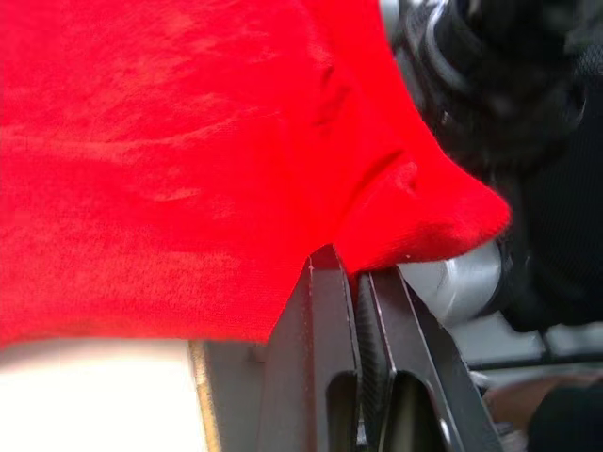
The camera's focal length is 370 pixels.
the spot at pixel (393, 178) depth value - 8.2 cm
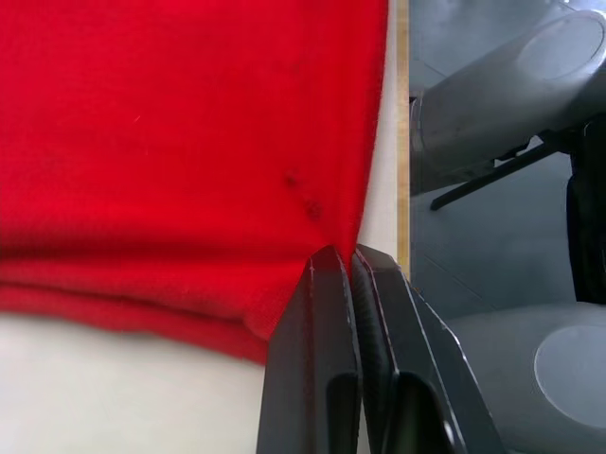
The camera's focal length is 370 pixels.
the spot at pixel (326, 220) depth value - 10.2 cm
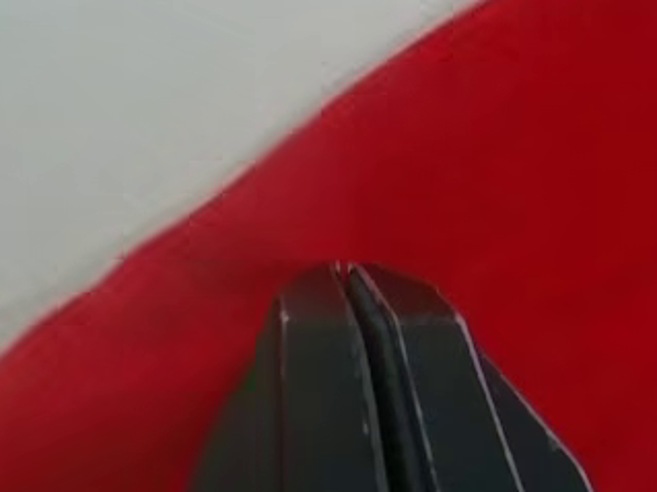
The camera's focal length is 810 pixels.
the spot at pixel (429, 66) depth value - 10.4 cm
